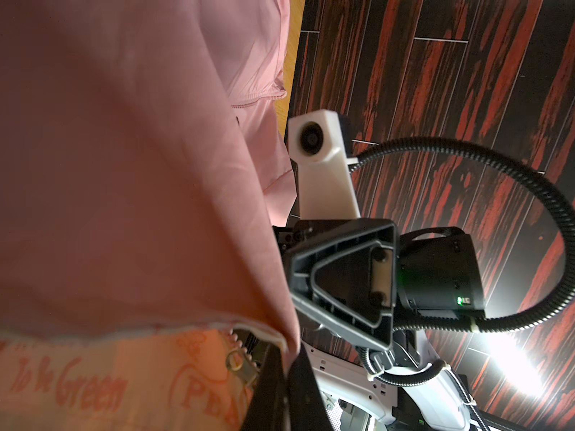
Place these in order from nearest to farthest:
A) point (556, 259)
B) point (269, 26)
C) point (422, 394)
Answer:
point (269, 26)
point (422, 394)
point (556, 259)

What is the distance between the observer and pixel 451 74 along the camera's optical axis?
0.558 metres

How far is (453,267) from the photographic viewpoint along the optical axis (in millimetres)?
188

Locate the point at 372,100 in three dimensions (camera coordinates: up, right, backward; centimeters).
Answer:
(26.9, 21.3, -61.0)

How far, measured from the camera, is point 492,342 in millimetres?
647

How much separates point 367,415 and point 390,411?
0.051 metres

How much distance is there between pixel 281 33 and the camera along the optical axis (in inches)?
11.81

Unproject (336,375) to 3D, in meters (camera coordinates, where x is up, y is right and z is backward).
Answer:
(-0.261, 0.085, -0.417)

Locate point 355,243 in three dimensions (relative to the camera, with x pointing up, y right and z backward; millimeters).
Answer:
(-13, 34, -120)

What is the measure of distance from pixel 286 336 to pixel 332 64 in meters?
0.678

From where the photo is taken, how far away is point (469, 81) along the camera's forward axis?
551mm

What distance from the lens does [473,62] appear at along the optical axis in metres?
0.544

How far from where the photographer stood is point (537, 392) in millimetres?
644

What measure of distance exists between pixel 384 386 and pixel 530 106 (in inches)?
24.49

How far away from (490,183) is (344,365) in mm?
513

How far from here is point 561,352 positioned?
1.984ft

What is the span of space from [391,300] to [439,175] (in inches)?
22.89

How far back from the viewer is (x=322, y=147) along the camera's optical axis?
6.63 inches

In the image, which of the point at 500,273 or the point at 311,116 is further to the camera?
the point at 500,273

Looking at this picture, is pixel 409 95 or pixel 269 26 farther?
pixel 409 95

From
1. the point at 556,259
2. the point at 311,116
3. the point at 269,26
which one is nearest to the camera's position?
the point at 311,116

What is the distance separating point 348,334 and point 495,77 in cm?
68.8

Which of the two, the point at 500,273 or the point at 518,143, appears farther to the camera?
the point at 500,273
